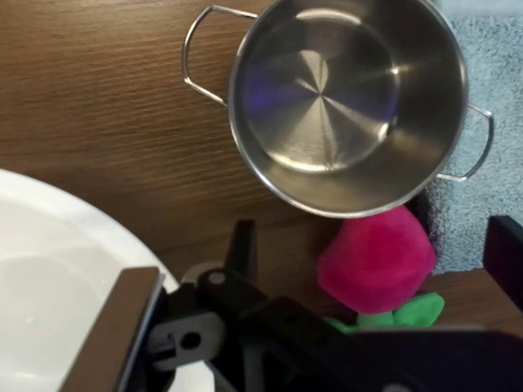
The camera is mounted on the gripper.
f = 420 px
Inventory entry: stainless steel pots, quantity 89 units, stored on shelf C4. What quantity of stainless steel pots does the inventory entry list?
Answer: 89 units
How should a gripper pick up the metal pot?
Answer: Grasp it firmly by a wire side handle or the rim and keep it level while lifting.
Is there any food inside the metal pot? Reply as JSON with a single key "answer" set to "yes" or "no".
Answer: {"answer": "no"}
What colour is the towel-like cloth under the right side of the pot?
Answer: Light blue
Quick one: is the pink toy seen at <379, 259> under 30 millimetres wide?
Answer: No.
Distance of the pink toy seen at <379, 259> relative to the pot seen at <334, 93> in millimetres? A rough figure will do. Don't use digits.
Answer: Ninety-one millimetres.
